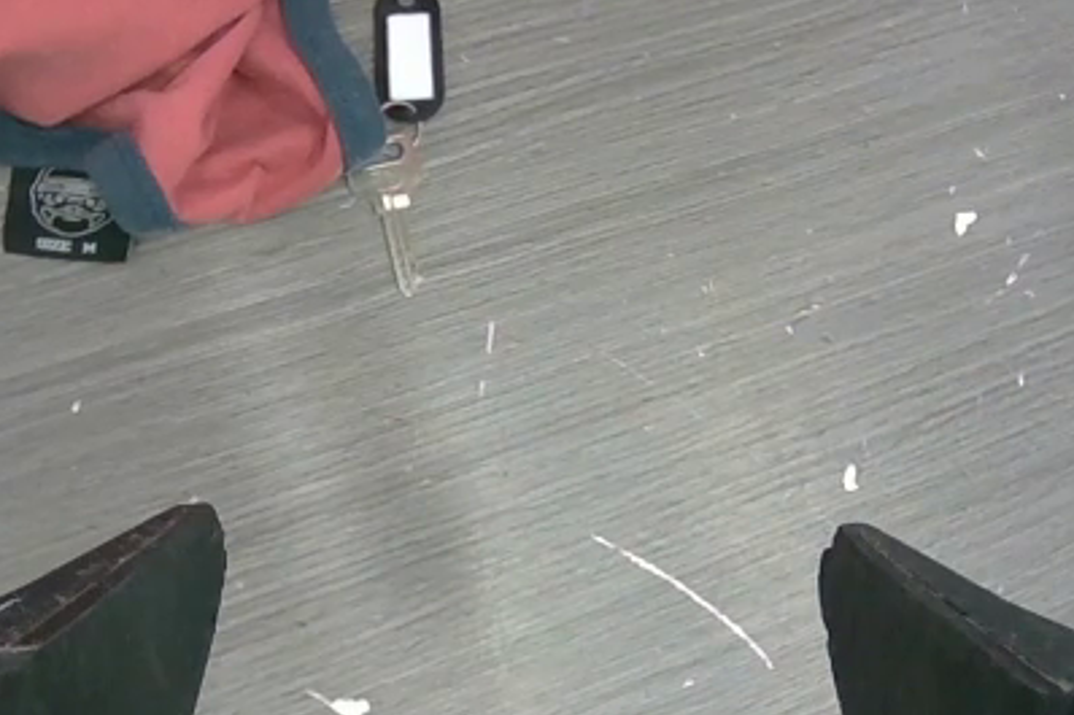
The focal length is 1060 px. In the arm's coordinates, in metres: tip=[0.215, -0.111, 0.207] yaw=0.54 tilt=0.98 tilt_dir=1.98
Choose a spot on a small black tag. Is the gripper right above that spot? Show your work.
Small black tag: pixel (58, 217)
Where the gripper would land: (406, 515)
Offset right in the image ~ -0.110 m
Offset up in the image ~ 0.089 m
Image right, in the arm's axes = (cos(yaw), sin(yaw)) = (cos(0.54), sin(0.54)) = (0.858, 0.514)
Image up, in the arm's axes = (-sin(yaw), cos(yaw)) = (-0.514, 0.858)
Move = offset right * image right + offset up * image up = -0.110 * (0.858, 0.514) + 0.089 * (-0.514, 0.858) = (-0.140, 0.020) m
Goal = tip + move = (0.215, -0.111) + (-0.140, 0.020) = (0.075, -0.091) m
Length of the move = sqrt((-0.140)**2 + 0.020**2) = 0.141 m
Lined up (within 0.02 m)? 0.141 >= 0.02, so no
